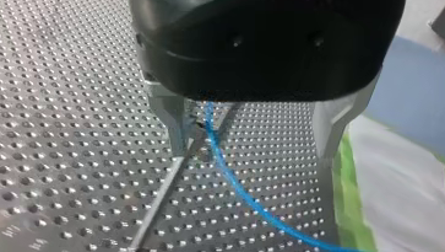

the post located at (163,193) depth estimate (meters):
0.25
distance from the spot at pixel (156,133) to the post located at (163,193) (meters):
0.18
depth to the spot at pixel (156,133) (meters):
0.42
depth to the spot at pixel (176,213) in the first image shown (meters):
0.33
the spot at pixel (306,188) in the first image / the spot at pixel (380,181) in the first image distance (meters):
0.20
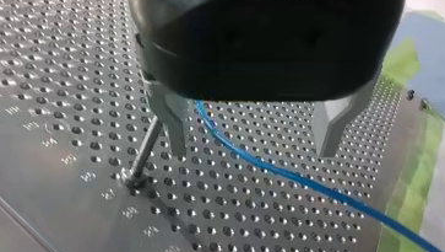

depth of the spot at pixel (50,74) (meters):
0.33
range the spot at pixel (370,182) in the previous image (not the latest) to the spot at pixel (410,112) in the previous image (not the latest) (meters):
0.51
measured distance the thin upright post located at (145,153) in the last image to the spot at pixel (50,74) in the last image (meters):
0.13
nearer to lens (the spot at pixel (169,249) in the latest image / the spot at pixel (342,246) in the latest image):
spot at pixel (169,249) in the latest image
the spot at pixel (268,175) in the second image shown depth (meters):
0.35
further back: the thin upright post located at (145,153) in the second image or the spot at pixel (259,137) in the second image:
spot at pixel (259,137) in the second image
